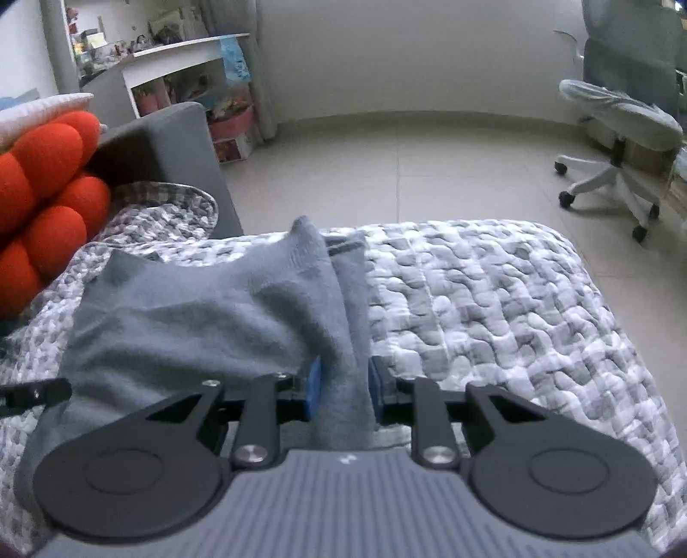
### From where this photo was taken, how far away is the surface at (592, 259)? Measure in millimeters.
774 mm

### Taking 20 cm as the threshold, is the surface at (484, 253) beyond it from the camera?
yes

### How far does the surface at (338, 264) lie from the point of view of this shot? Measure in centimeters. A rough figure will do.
23 cm

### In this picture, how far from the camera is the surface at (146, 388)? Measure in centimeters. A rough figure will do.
17 cm

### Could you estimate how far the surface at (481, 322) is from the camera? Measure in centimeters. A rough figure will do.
20 cm

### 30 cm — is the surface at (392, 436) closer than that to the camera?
yes

